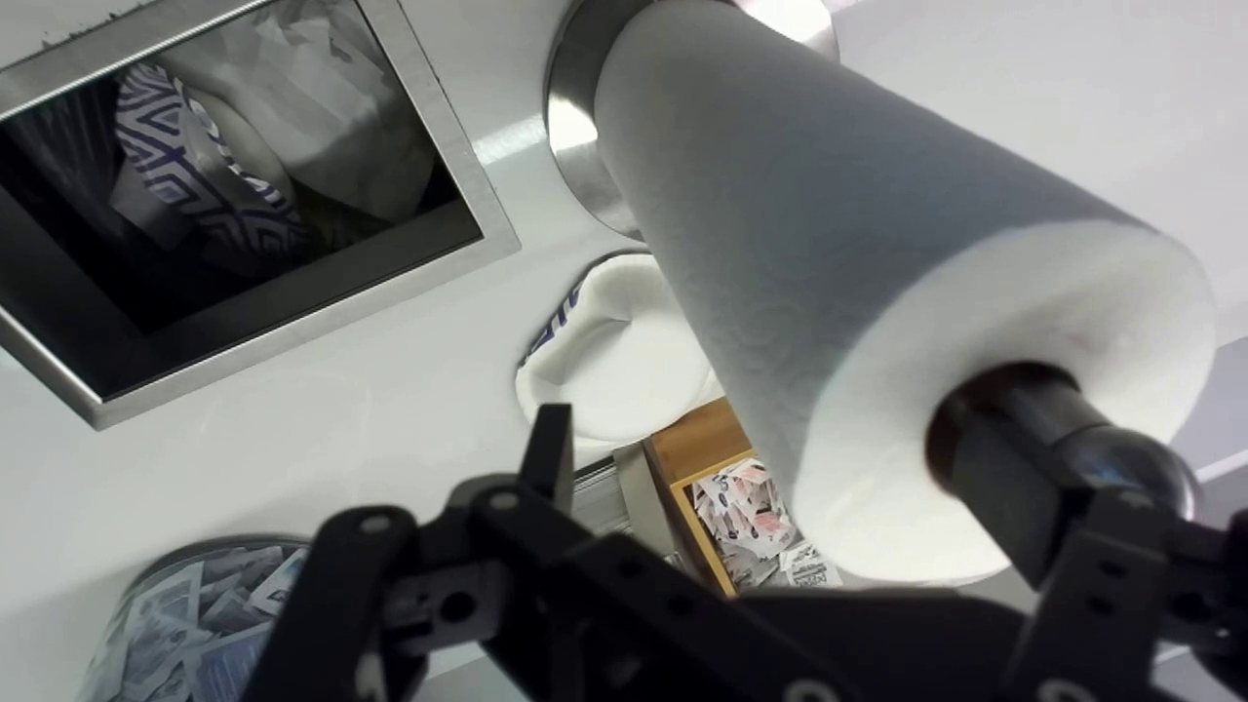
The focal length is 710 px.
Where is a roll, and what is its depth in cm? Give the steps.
Location: (829, 224)
Edge pixels: (774, 474), (955, 126)
Size in the image = √((955 − 774)² + (474 − 126)²) = 392 px
True size ≈ 10.2 cm
Distance = focal length × true size / size in the image = 710 × 10.2 / 392 = 18.5 cm
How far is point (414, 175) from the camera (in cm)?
57.8
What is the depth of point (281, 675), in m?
0.080
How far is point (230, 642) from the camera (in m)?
0.444
